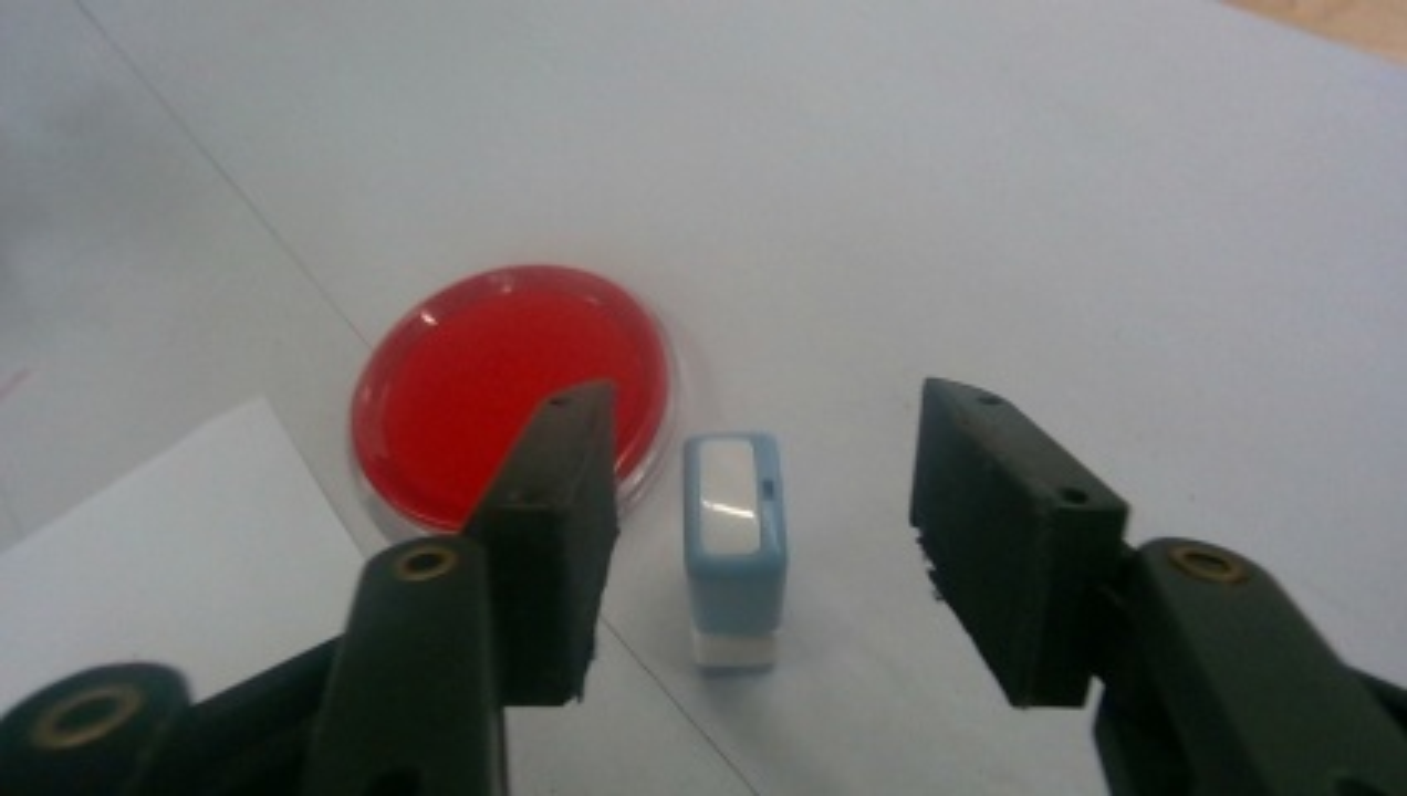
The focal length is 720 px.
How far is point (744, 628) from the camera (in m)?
0.125
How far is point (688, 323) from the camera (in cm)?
19.7
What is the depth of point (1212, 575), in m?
0.064
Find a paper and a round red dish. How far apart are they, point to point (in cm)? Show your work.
Paper: pixel (194, 572), depth ~ 16.7 cm
Round red dish: pixel (529, 330), depth ~ 18.2 cm
Offset across the image ~ 9.5 cm
Depth offset = 18.2 - 16.7 = 1.5 cm
Distance = sqrt(offset across the image**2 + depth offset**2) = sqrt(9.5**2 + 1.5**2) = 9.6 cm
